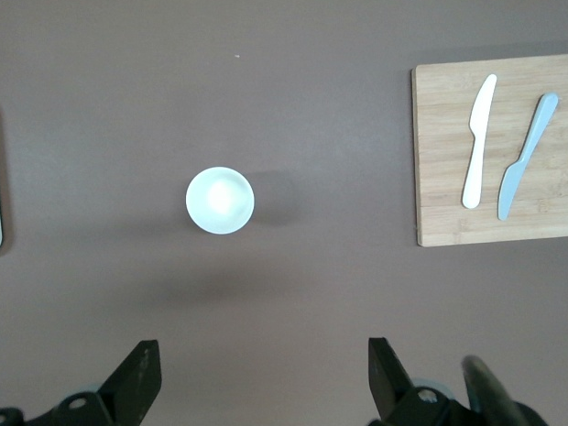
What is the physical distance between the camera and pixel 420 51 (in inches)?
18.20

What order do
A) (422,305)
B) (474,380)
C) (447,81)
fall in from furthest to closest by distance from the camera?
1. (422,305)
2. (447,81)
3. (474,380)

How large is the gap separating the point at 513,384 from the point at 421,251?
24.6 centimetres

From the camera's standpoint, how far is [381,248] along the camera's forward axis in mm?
489

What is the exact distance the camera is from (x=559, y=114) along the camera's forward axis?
0.456 metres

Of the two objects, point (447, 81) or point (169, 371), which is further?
point (169, 371)

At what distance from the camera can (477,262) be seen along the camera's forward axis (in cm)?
49.2

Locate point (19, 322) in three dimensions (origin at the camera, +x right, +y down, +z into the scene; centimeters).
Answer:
(-37.2, 15.5, 49.6)

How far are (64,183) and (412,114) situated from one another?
1.564 ft

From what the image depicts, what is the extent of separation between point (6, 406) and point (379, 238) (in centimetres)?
58.2

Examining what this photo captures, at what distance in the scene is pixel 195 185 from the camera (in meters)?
0.406

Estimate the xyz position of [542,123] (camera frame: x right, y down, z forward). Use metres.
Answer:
(0.335, -0.116, 0.452)

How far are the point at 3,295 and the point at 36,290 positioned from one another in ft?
0.151

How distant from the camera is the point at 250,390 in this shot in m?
0.508

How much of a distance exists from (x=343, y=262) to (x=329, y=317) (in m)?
0.081

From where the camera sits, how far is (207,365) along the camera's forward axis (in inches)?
19.84

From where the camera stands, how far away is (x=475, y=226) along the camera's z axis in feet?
1.547

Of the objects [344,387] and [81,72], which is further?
[344,387]

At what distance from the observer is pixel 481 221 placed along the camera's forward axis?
47.0cm

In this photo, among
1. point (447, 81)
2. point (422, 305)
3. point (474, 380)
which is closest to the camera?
point (474, 380)

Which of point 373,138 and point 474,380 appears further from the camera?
point 373,138

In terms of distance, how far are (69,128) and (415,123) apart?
45.8 centimetres

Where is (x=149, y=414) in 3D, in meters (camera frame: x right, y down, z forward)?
(-0.195, 0.293, 0.511)
